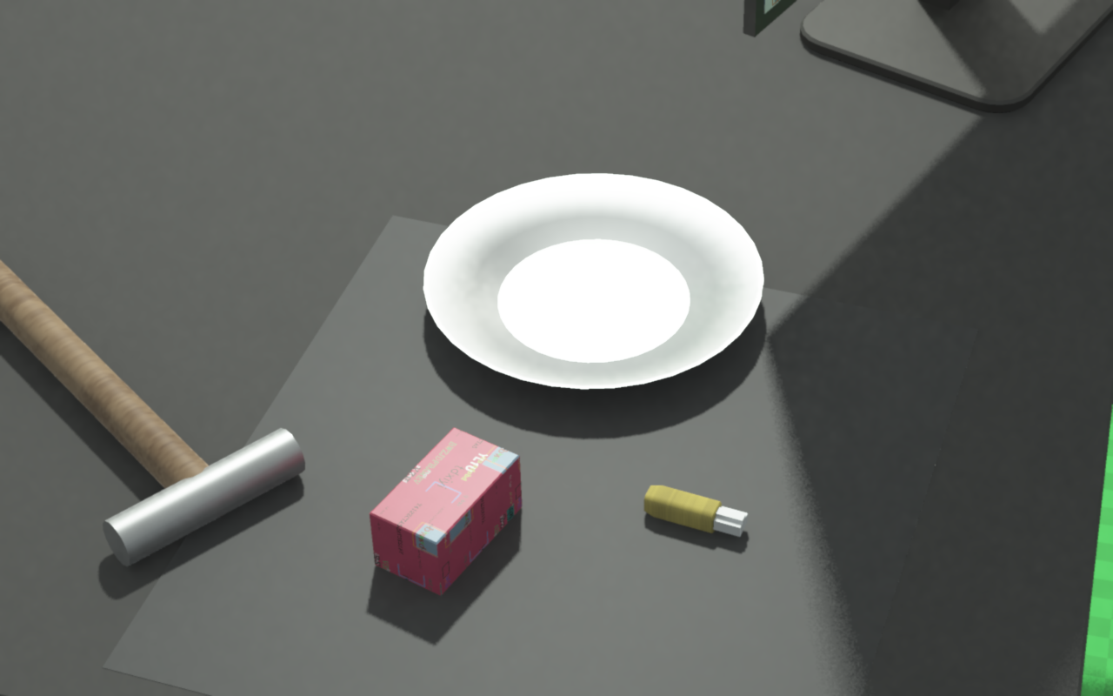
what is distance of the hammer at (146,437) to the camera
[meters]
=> 1.26 metres
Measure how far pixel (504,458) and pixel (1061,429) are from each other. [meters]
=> 0.31 metres
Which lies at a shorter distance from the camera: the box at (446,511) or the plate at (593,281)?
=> the box
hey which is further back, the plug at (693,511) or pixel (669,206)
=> pixel (669,206)
